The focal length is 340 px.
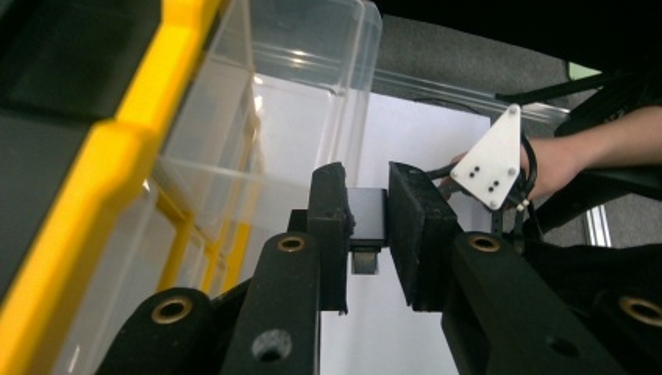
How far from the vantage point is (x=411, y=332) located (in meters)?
0.402

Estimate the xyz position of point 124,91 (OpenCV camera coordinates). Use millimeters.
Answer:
(-79, -37, 129)

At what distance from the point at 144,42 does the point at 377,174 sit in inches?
14.49

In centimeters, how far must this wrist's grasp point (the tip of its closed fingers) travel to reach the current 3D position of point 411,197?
3.0

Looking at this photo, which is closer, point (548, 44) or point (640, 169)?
point (640, 169)

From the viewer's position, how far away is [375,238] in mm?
93

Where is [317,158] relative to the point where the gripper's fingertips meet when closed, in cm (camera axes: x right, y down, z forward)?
(-2.7, -4.6, 35.5)

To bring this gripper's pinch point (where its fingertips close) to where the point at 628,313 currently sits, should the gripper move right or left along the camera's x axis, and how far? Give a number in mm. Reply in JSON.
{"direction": "right", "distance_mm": 41}

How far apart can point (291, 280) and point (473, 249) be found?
38 mm

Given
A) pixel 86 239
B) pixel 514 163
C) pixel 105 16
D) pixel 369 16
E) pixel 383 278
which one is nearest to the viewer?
pixel 86 239

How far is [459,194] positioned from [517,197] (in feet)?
0.511

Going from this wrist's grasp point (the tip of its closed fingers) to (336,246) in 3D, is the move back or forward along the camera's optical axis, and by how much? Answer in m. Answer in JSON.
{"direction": "back", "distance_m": 0.033}

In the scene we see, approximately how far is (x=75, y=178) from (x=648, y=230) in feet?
5.650

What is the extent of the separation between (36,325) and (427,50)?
5.097 ft

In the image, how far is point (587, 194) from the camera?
1.732 ft

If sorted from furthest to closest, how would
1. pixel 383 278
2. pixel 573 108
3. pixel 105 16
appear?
1. pixel 573 108
2. pixel 383 278
3. pixel 105 16

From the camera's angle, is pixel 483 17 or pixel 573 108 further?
pixel 573 108

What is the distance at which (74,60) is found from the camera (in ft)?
0.433

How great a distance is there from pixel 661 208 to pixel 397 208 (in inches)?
68.62

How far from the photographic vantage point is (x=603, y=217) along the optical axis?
44.95 inches

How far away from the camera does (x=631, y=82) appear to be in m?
1.171

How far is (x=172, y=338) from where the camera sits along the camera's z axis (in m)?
0.052

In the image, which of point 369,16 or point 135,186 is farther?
point 369,16

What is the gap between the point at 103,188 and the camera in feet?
0.348

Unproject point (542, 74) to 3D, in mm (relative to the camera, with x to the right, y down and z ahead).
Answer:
(936, -494, 1472)

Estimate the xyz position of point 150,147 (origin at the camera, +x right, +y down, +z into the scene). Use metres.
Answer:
(-0.065, -0.014, 0.123)

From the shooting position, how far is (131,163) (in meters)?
0.113
